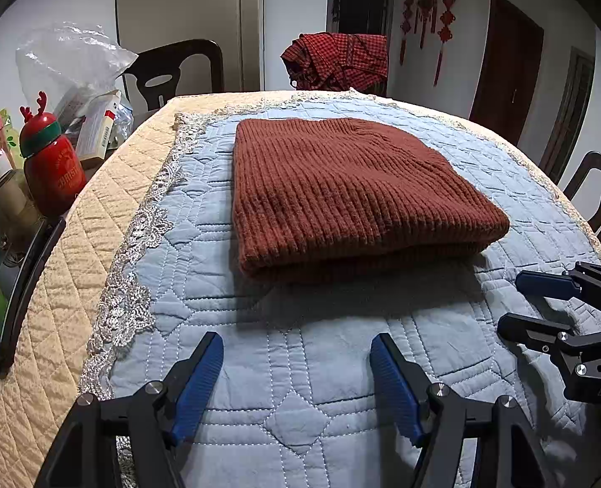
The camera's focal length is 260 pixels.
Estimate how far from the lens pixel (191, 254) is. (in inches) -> 6.0in
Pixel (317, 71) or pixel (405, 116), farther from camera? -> pixel (317, 71)
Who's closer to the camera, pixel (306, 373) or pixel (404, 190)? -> pixel (306, 373)
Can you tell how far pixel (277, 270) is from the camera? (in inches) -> 4.8in
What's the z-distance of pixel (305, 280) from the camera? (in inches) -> 5.3in
